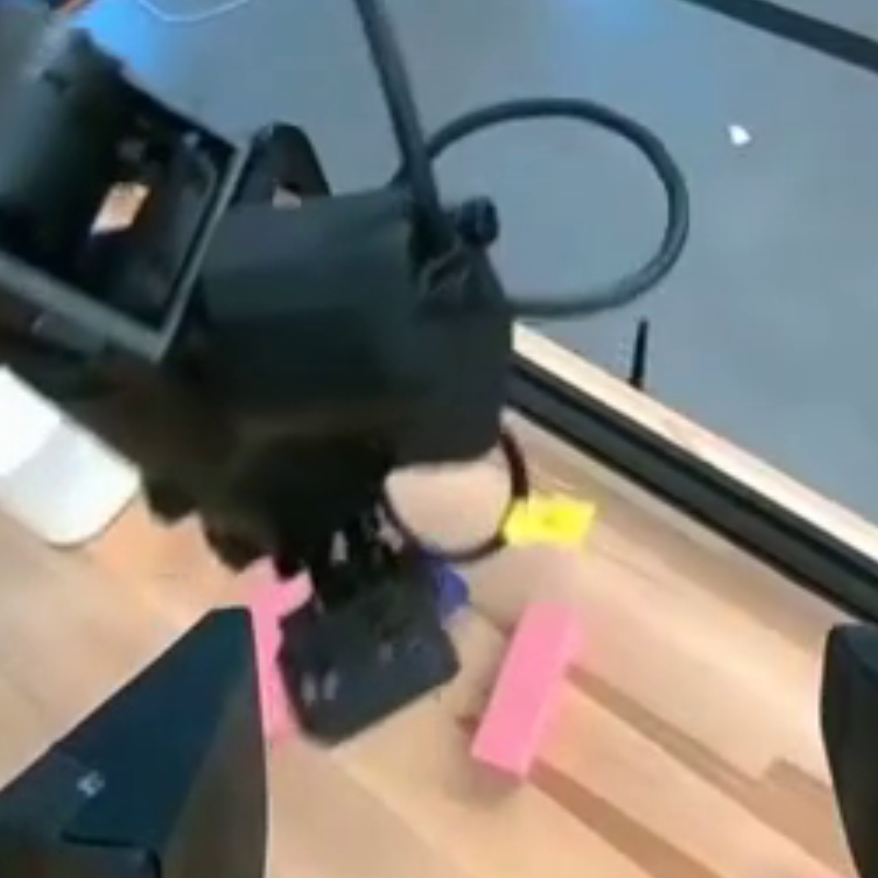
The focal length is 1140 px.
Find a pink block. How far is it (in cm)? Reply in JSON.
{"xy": [547, 638], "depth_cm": 48.9}
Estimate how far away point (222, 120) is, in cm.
203.7
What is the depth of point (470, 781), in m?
0.472
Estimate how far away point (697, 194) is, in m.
1.810
